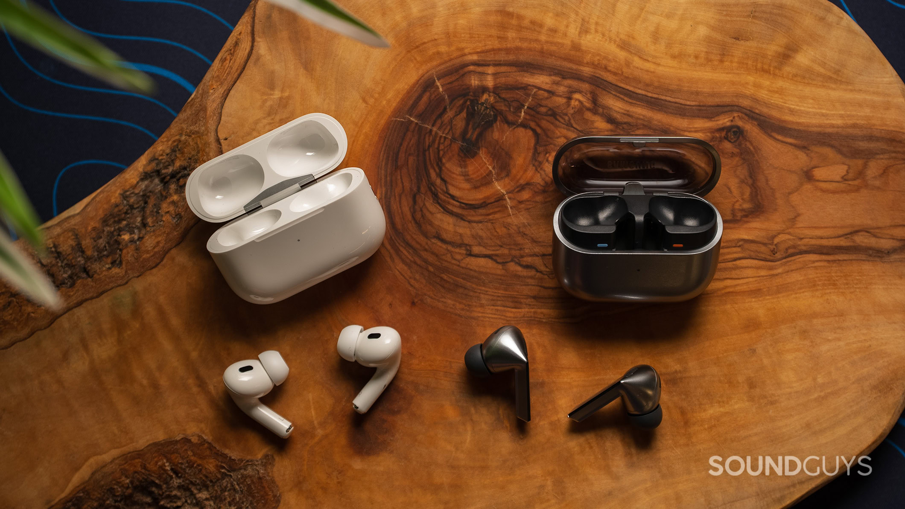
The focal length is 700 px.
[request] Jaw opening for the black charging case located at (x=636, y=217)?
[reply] The estimated width of the black charging case located at (x=636, y=217) is 5.9 centimeters.
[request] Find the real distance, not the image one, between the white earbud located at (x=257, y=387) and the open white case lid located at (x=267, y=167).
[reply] Measured in 3D, the distance from the white earbud located at (x=257, y=387) to the open white case lid located at (x=267, y=167) is 7.6 centimeters.
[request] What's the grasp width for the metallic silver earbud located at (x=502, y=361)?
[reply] A grasp on the metallic silver earbud located at (x=502, y=361) requires a jaw opening of about 1.9 centimeters.
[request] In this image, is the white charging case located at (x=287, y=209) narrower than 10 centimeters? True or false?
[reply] True
